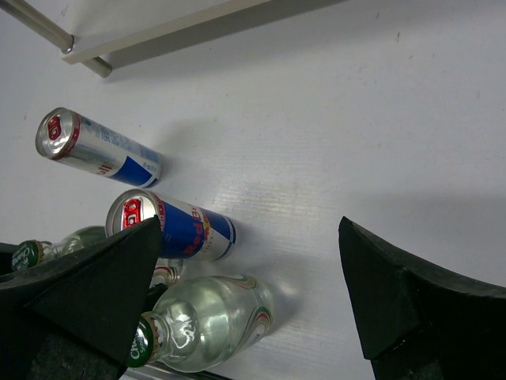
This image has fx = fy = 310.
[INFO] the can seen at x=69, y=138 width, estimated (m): 0.05
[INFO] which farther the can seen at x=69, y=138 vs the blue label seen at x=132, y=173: blue label
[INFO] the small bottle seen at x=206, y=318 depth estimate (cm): 20
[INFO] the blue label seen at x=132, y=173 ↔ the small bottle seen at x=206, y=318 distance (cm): 22
